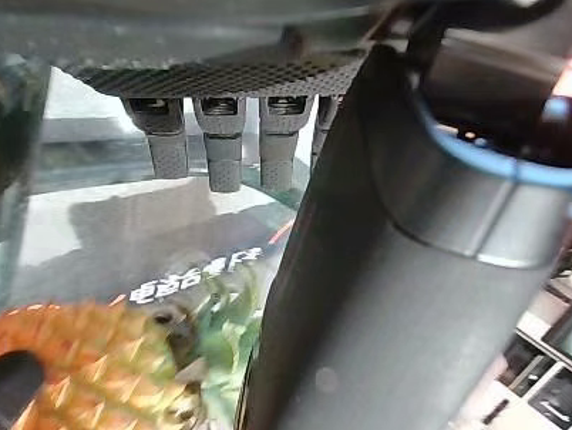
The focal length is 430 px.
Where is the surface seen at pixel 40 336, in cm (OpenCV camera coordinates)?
(-9.1, 4.5, 15.0)

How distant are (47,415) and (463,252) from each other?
0.149 m

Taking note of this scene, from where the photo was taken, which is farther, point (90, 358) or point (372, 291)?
point (90, 358)

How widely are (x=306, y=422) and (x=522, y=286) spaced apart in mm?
42

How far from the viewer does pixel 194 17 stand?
5.6 centimetres

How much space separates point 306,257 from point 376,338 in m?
0.015

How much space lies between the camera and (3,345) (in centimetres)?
14.6

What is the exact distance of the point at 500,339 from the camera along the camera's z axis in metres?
0.064

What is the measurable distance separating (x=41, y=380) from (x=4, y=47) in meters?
0.118

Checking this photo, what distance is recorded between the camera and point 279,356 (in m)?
0.075

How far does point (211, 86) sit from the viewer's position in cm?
9.2

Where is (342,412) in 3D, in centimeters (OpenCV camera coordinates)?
(0.9, 3.3, 7.1)

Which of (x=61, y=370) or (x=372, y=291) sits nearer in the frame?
(x=372, y=291)

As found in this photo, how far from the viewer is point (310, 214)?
67 mm

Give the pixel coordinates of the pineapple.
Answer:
[61, 407]

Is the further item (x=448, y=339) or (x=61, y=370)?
(x=61, y=370)

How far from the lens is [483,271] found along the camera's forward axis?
5.5cm

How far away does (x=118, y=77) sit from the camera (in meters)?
0.089
